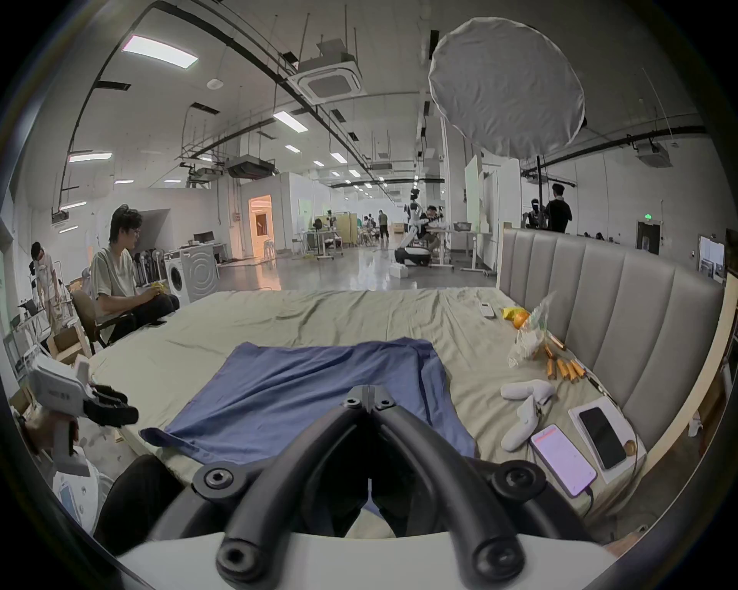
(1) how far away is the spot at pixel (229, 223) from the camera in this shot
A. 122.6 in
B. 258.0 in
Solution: B. 258.0 in
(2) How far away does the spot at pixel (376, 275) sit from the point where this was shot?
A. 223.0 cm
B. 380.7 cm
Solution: B. 380.7 cm
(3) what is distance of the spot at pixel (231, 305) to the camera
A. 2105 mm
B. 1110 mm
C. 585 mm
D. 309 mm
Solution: B. 1110 mm
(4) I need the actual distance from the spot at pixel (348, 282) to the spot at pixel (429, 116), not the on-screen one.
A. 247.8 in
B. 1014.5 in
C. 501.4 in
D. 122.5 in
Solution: A. 247.8 in
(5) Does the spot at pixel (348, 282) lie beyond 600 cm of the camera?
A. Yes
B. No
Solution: B. No
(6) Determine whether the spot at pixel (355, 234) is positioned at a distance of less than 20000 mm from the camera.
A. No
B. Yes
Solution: B. Yes
